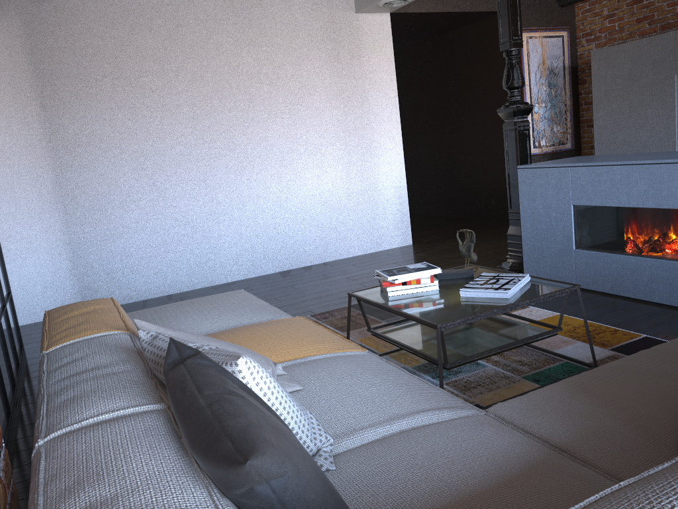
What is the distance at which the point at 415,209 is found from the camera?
29.6 feet

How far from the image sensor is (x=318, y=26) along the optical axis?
570 centimetres

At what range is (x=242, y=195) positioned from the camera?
5.56 m

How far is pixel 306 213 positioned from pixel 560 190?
104 inches

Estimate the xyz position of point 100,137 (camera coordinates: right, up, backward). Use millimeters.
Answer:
(-2012, 1020, -4964)

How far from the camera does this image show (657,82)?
559 cm

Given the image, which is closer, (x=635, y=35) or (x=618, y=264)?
(x=618, y=264)

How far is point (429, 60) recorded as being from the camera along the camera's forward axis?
26.4ft

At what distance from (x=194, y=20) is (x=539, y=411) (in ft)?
15.7

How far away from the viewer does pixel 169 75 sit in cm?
515

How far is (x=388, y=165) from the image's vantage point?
621 cm

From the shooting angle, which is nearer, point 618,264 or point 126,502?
point 126,502

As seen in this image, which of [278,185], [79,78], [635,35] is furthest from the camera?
[635,35]

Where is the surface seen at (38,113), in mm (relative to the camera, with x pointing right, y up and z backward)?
(-2431, 1173, -4743)

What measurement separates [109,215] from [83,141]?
0.65m

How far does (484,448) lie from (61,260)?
450cm

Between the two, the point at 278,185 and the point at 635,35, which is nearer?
the point at 278,185

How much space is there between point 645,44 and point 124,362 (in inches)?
231

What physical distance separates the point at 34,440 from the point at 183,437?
15.6 inches

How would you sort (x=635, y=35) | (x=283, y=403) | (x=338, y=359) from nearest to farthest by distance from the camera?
(x=283, y=403) → (x=338, y=359) → (x=635, y=35)

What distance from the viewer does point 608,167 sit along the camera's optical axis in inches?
140

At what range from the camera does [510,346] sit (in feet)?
8.12

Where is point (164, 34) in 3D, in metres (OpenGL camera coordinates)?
(-1.51, 1.94, -5.10)
